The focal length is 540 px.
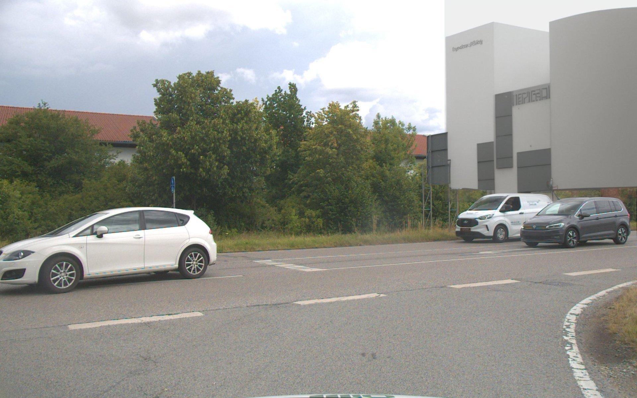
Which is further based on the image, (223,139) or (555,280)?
(223,139)

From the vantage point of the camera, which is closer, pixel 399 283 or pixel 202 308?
pixel 202 308

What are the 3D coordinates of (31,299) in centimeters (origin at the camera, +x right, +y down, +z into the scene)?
(-470, 160, 862)

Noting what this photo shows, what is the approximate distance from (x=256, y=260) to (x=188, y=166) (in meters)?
11.6

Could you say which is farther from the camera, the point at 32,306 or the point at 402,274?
the point at 402,274

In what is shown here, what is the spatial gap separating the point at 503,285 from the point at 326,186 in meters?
21.4

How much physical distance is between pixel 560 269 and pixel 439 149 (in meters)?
15.8

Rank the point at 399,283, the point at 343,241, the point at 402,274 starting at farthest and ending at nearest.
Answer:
the point at 343,241 → the point at 402,274 → the point at 399,283

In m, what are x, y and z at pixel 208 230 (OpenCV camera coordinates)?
(-2.44, 0.69, 11.33)

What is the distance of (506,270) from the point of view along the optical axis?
11.2m

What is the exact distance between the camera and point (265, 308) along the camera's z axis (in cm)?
759

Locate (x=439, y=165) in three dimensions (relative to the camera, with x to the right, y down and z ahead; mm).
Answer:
(5748, -1410, 26681)

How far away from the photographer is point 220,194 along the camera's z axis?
90.1ft

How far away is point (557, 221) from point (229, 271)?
11.8 m

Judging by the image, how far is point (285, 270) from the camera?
40.4ft

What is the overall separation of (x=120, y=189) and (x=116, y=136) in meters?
13.5

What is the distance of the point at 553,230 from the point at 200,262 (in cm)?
1252

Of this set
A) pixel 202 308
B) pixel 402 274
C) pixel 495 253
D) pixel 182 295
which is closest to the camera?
pixel 202 308

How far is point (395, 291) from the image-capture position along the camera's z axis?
8773 mm

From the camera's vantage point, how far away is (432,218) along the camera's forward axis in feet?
110

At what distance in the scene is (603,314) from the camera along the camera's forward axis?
7.07 meters

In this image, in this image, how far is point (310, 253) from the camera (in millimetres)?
17394

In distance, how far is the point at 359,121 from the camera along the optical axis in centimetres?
3655
